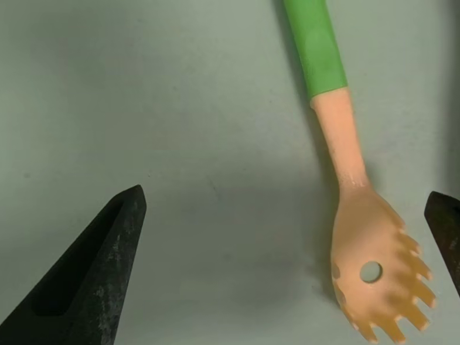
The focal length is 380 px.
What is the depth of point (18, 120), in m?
0.158
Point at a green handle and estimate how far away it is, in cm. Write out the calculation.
Pixel: (311, 28)
Edge pixels: (297, 49), (334, 38)
Span in pixels = √((334 − 297)² + (49 − 38)²) = 39 px
Actual span ≈ 1.4 cm
Distance = focal length × actual span ÷ span in pixels = 380 × 1.4 ÷ 39 = 13.6 cm
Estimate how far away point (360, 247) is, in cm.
15.2
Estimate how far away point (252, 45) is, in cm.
15.2
